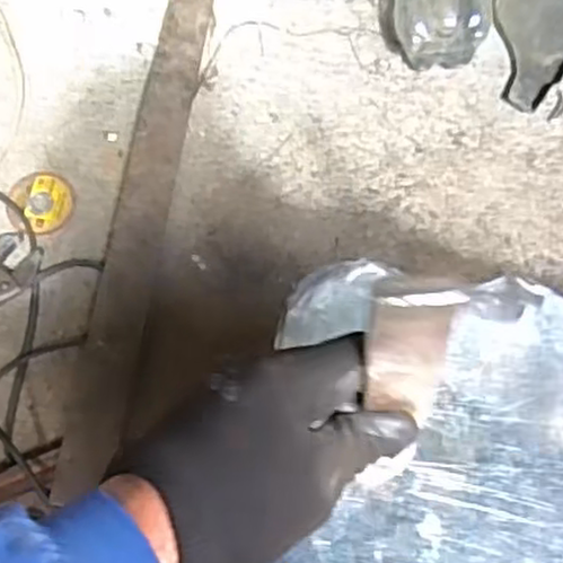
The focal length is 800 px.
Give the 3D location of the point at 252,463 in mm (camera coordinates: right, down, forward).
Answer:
(-13, 76, 327)

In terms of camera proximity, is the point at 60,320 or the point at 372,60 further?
the point at 372,60

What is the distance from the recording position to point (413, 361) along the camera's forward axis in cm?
33.4

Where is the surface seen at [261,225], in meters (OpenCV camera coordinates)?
(-0.023, -0.057, 0.819)

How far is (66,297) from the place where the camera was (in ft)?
2.501

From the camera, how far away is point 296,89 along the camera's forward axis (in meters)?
0.884

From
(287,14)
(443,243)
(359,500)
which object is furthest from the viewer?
(287,14)

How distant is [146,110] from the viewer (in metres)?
0.853

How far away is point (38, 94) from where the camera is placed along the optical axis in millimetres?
852

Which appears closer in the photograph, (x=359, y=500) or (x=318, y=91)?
(x=359, y=500)

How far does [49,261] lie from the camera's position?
2.552ft

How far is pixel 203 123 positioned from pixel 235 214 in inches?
4.36

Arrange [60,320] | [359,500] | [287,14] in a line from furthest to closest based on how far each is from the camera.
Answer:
[287,14]
[60,320]
[359,500]

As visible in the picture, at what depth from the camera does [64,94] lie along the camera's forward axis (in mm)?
855

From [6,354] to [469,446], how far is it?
47.3 cm

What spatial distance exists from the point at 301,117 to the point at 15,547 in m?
0.663

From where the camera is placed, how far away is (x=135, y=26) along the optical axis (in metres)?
0.901

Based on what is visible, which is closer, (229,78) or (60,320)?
(60,320)

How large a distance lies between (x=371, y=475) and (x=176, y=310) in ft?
1.199

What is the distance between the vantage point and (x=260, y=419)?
332 millimetres

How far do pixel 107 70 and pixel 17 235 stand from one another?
0.716 feet

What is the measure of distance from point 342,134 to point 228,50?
0.521 ft

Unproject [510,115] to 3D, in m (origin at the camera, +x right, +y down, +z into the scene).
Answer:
(0.236, -0.172, 0.886)
